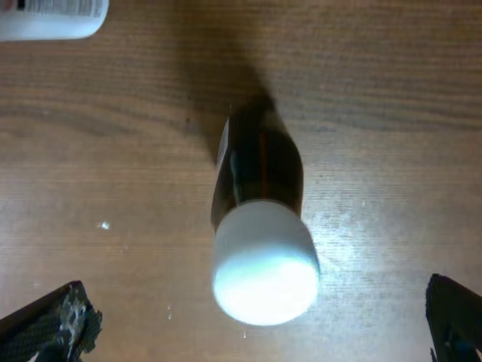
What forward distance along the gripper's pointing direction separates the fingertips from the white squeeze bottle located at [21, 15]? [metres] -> 0.030 metres
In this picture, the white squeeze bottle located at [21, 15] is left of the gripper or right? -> left
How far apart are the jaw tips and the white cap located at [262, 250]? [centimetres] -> 2.4 centimetres
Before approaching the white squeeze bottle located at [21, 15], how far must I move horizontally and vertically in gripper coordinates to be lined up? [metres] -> 0.063 metres left and 0.075 metres up
